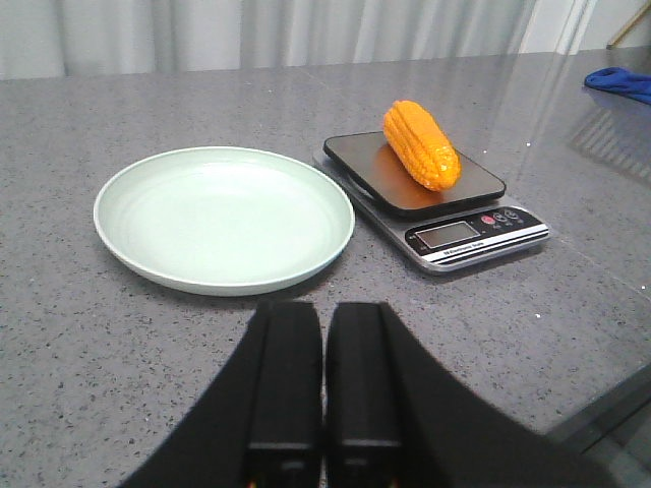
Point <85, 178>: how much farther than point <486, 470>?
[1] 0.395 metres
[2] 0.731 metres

[1]

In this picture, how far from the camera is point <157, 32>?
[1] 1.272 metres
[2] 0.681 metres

[2]

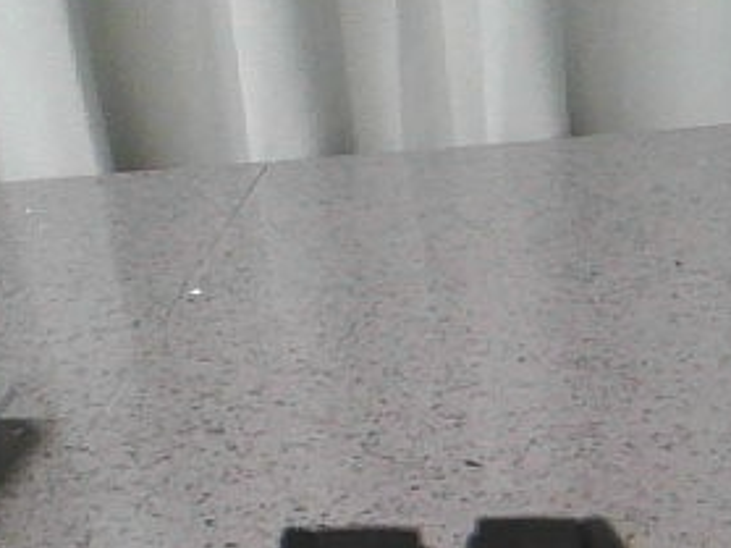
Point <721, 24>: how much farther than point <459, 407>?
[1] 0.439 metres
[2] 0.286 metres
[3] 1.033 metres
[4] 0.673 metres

[2]

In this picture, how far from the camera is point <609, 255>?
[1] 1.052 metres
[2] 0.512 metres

[2]

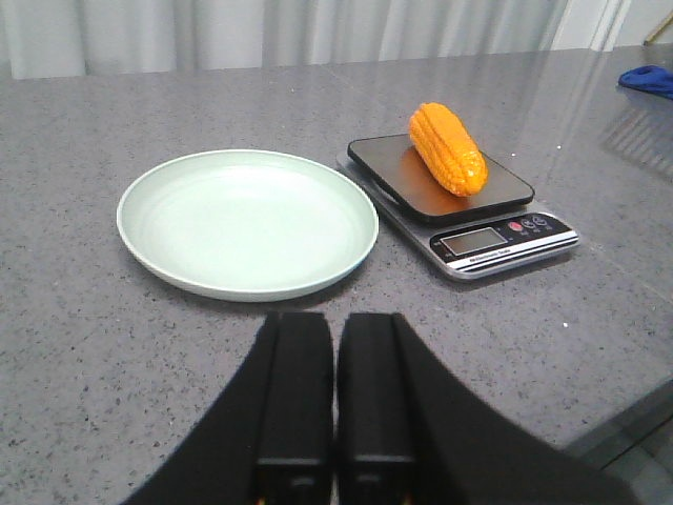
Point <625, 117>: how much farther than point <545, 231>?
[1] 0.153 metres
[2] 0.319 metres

[2]

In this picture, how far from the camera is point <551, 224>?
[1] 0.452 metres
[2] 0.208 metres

[1]

